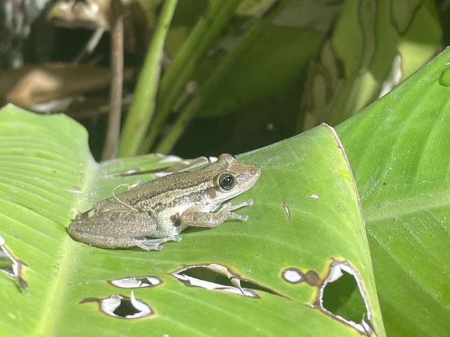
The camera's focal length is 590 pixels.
How long is the tree frog at x=167, y=207, in mm?

38

Give me the width of the tree frog at x=167, y=207, please. [mm]

12

At what distance from the camera does the tree frog at x=167, y=207 appear, in mm?

116

